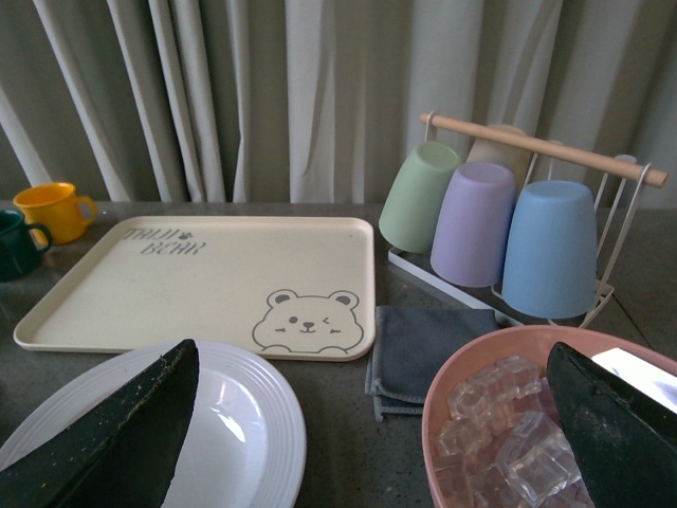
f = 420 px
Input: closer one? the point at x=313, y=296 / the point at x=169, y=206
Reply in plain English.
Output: That would be the point at x=313, y=296.
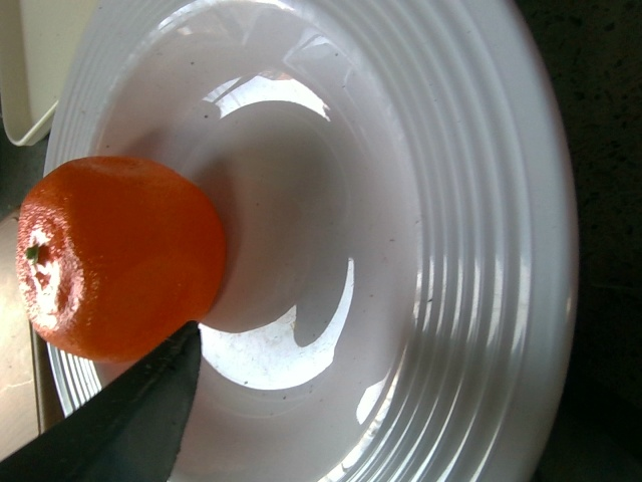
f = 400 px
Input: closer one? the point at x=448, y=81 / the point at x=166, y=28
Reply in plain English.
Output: That would be the point at x=448, y=81.
